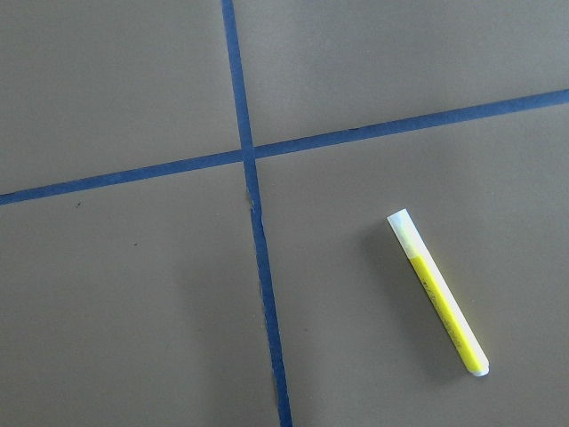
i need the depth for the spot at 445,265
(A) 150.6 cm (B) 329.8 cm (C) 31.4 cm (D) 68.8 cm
(C) 31.4 cm
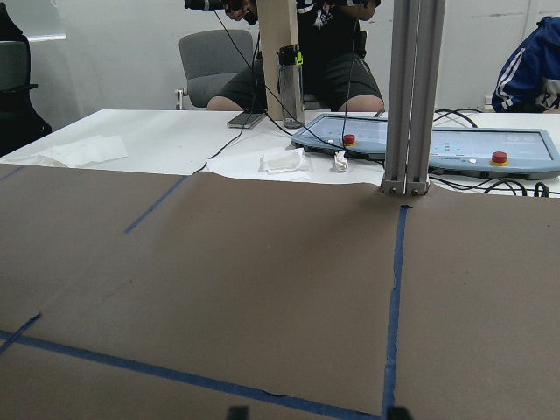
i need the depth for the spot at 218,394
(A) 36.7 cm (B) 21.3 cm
(A) 36.7 cm
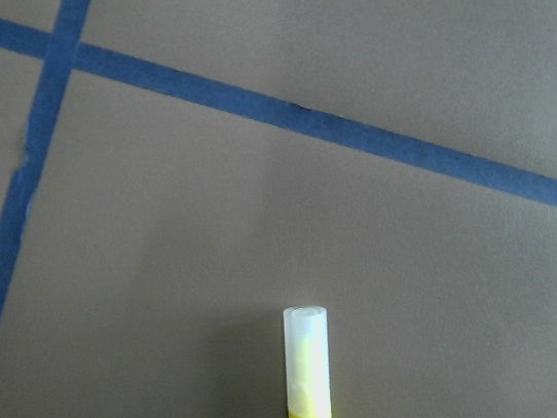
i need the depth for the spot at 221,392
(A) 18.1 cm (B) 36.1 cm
(A) 18.1 cm
